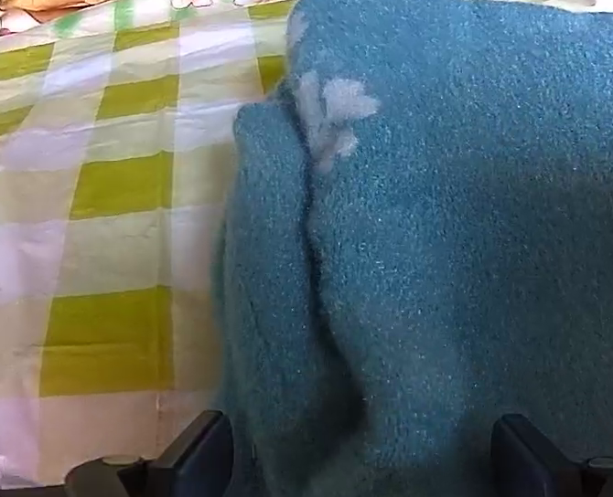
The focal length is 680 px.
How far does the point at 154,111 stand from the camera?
418mm

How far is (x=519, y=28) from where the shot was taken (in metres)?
0.305

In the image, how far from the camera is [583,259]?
7.86 inches

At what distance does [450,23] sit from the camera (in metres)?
0.296

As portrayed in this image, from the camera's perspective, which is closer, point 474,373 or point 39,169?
point 474,373

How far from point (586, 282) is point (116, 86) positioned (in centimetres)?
36.0

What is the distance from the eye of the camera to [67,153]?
38.3 cm

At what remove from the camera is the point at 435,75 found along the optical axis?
0.265m

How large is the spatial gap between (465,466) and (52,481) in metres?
0.147

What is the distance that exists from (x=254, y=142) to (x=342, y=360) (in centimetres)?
11.5

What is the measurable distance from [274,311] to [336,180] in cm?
5.1

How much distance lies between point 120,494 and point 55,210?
27.3cm

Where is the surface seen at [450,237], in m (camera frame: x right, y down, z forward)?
(0.044, -0.004, 0.205)

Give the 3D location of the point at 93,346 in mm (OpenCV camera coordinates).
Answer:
(-85, 39, 262)

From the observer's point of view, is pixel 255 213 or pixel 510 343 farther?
pixel 255 213

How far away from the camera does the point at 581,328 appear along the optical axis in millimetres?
180

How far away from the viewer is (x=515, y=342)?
0.175 meters

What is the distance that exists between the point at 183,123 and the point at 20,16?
0.313 m

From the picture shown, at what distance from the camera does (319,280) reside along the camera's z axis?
187 millimetres

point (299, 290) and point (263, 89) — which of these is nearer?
point (299, 290)

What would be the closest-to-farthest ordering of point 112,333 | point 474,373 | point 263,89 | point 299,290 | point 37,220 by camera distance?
point 474,373 < point 299,290 < point 112,333 < point 37,220 < point 263,89

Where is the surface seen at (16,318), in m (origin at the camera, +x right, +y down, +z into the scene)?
(-0.126, 0.029, 0.275)

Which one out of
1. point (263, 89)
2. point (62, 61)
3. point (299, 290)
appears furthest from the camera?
point (62, 61)
